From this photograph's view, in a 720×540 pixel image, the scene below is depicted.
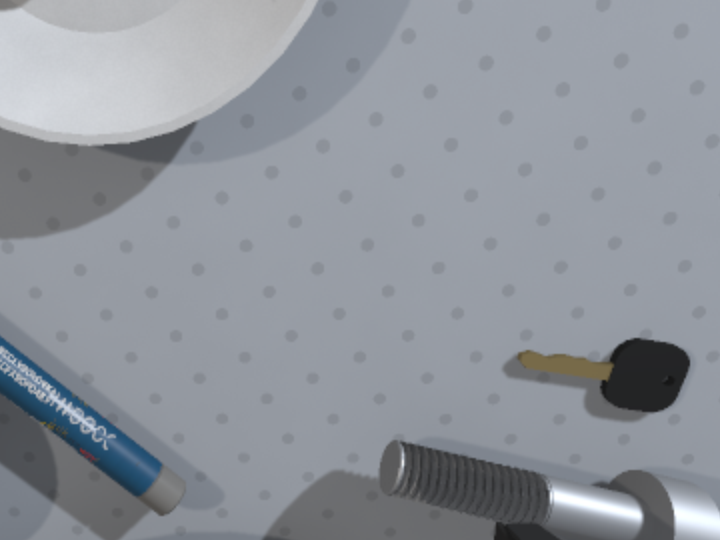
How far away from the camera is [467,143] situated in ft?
0.771

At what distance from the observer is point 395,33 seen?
221 mm

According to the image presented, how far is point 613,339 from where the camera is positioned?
265 mm

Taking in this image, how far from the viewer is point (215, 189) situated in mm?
221

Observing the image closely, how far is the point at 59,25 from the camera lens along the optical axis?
19.3 cm

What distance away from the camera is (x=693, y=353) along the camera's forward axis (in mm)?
273

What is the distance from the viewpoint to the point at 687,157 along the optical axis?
252 millimetres
